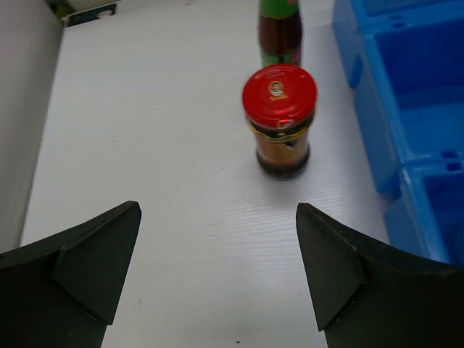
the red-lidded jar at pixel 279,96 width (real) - 2.3 inches
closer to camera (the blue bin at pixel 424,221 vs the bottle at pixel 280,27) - the blue bin
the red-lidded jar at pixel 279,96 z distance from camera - 9.6 inches
